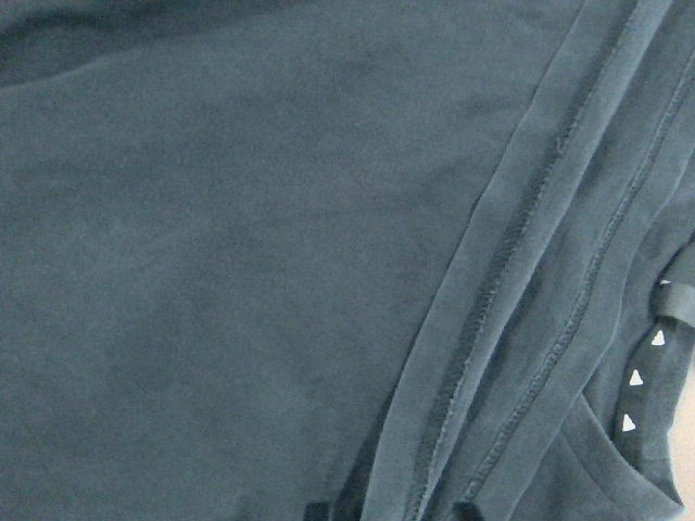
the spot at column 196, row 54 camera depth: 20.5 centimetres
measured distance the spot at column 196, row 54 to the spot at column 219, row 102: 2.3 centimetres
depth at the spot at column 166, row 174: 19.2 centimetres
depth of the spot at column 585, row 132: 22.1 centimetres
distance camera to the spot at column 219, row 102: 20.3 centimetres
